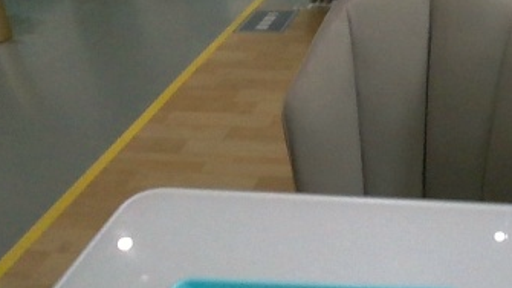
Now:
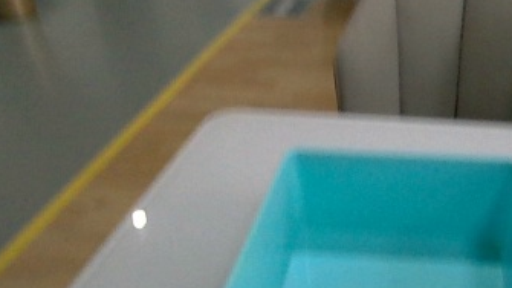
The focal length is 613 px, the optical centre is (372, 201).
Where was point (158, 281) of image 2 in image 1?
out of view
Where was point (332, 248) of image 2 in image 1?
out of view
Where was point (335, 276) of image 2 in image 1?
out of view
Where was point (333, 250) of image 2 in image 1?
out of view
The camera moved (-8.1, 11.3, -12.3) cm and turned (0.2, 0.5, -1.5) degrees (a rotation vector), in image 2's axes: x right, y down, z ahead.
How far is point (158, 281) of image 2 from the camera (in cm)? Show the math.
In image 1: out of view, so can't triangulate
Depth by eye: about 62.9 cm
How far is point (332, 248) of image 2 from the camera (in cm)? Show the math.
In image 1: out of view, so can't triangulate
Depth by eye: about 66.1 cm
